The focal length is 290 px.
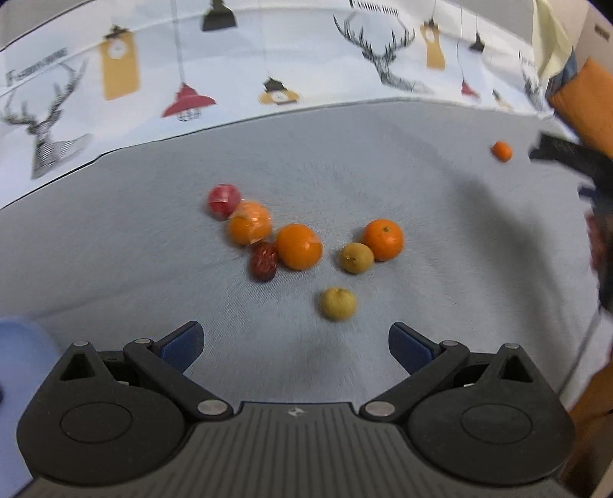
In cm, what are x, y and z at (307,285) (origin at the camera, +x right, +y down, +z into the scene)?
(0.7, 2.4, 22.8)

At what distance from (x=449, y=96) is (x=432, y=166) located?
0.30 m

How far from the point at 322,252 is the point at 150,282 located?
14.7 cm

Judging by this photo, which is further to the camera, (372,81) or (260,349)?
(372,81)

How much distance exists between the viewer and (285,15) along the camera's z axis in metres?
0.34

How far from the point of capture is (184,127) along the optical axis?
334 mm

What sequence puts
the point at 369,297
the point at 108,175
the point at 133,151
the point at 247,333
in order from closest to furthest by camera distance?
the point at 247,333
the point at 369,297
the point at 108,175
the point at 133,151

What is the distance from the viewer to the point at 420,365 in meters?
0.10

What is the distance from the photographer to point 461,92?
0.50 metres

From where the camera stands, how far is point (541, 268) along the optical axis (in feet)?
0.83

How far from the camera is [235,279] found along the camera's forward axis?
0.743 feet

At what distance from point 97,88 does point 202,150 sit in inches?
9.39

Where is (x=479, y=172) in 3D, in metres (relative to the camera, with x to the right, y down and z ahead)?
(0.258, -0.118, 0.334)

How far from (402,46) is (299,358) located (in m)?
0.58

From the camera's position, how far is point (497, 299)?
227mm

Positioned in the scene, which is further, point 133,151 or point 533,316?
point 133,151

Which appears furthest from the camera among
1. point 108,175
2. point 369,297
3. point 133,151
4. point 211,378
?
point 133,151

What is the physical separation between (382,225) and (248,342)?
0.479 feet

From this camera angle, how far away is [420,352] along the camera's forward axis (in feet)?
0.34

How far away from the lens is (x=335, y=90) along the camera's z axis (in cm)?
40.3

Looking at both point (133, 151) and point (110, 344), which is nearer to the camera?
point (110, 344)

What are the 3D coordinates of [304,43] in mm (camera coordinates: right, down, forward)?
(9, -358, 385)

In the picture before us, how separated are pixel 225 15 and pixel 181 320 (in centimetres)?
44.0
